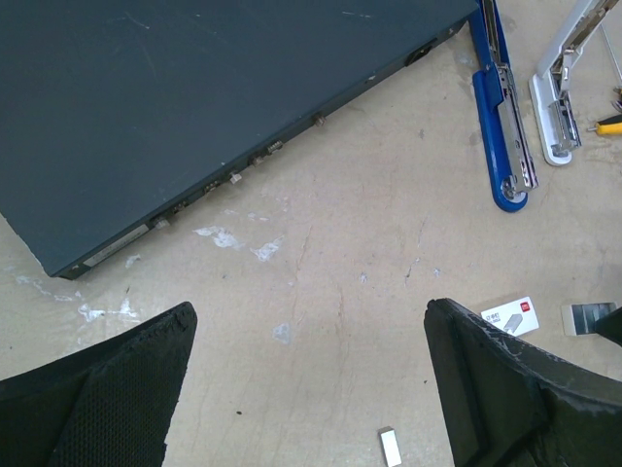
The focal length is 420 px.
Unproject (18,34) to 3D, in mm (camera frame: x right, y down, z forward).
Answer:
(-213, -145, 319)

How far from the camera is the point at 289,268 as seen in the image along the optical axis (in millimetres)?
359

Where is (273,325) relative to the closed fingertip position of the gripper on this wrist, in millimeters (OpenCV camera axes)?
(-33, 49, 199)

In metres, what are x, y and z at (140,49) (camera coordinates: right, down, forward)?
(-0.132, -0.143, 0.332)

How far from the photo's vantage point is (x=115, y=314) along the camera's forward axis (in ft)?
1.084

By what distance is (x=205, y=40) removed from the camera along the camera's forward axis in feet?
1.126

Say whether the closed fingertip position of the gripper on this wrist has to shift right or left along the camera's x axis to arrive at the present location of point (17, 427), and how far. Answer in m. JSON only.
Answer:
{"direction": "left", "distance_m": 0.047}

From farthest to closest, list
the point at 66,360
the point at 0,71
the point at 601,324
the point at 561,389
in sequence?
the point at 601,324
the point at 0,71
the point at 66,360
the point at 561,389

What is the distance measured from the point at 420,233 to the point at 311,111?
149 millimetres

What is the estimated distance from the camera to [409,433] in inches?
13.63

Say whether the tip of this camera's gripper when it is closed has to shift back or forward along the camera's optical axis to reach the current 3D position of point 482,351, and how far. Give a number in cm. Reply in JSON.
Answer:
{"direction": "back", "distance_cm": 4.6}

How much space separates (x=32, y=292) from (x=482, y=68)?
1.500ft

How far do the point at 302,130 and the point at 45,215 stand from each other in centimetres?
21.0

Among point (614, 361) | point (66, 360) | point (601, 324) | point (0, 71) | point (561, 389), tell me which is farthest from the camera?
point (614, 361)

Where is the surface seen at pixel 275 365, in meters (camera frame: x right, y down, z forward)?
(-0.028, 0.107, 0.341)

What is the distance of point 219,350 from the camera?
1.104 ft

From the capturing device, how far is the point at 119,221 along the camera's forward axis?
30.3 cm

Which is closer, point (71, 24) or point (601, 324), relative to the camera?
point (71, 24)

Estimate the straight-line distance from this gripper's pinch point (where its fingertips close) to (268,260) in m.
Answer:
0.213

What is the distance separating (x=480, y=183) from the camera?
408mm

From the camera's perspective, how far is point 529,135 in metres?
0.431

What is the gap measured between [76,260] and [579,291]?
0.447 meters

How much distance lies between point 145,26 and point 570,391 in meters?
0.372

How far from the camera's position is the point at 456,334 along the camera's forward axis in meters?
0.123

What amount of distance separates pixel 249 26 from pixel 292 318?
0.806 ft

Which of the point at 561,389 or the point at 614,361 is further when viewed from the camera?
the point at 614,361

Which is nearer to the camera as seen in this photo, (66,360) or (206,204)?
(66,360)
